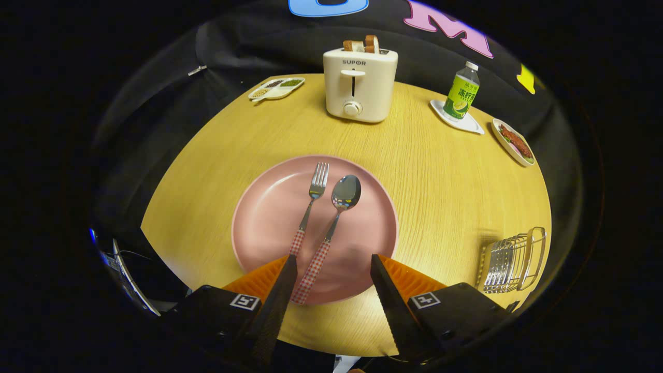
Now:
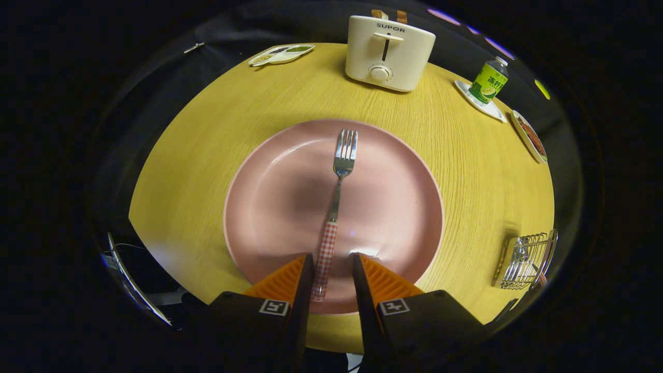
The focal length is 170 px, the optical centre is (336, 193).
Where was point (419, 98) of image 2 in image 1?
[391, 125]
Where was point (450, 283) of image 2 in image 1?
hidden
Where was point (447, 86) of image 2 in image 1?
[422, 107]
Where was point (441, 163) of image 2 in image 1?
[404, 184]
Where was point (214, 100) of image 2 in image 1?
[219, 134]
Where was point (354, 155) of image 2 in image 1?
[325, 183]
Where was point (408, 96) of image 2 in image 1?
[380, 125]
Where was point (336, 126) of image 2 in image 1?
[316, 160]
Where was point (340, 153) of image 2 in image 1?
[315, 182]
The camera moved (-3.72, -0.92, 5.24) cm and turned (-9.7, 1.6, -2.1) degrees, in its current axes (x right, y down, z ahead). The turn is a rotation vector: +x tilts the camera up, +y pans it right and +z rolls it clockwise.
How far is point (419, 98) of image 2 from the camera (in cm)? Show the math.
In image 1: (391, 125)
Lens distortion: too large to triangulate
Depth ≈ 22.7 cm
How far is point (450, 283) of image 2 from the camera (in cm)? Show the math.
In image 1: hidden, so can't triangulate
Depth ≈ 13.5 cm
